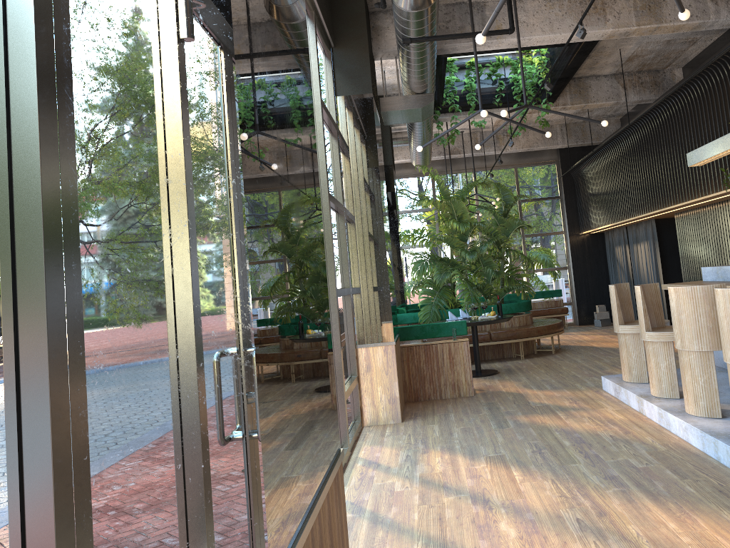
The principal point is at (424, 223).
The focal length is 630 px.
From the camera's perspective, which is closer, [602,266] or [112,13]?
[112,13]

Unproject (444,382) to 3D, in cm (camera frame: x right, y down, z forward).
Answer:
(22, 180, 714)

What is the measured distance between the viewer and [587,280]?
1423 centimetres

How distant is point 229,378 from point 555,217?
13.7 meters

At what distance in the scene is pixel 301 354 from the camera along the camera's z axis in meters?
1.74

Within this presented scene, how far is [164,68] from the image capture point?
134 centimetres

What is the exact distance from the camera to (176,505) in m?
1.26

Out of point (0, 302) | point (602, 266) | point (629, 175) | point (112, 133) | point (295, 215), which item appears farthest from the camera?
point (602, 266)

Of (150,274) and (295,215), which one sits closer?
(150,274)

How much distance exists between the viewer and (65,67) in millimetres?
1342

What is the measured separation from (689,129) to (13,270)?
8.31m

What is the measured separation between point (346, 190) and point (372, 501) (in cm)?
316

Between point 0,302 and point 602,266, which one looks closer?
point 0,302

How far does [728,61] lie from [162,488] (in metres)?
7.30

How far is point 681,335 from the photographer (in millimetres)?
4806

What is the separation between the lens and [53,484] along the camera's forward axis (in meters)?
1.20

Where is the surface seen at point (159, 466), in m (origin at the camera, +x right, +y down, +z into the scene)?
(-0.53, 0.49, 1.27)

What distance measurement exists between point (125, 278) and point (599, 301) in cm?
1375

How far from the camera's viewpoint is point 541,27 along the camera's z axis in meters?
7.22

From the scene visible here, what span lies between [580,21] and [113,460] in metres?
4.74

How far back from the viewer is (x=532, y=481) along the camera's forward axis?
4.06 m

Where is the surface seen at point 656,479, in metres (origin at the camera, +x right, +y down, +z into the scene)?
(1.42, 1.57, 3.88)

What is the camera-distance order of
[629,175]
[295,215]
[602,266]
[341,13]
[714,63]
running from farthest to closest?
1. [602,266]
2. [629,175]
3. [714,63]
4. [341,13]
5. [295,215]
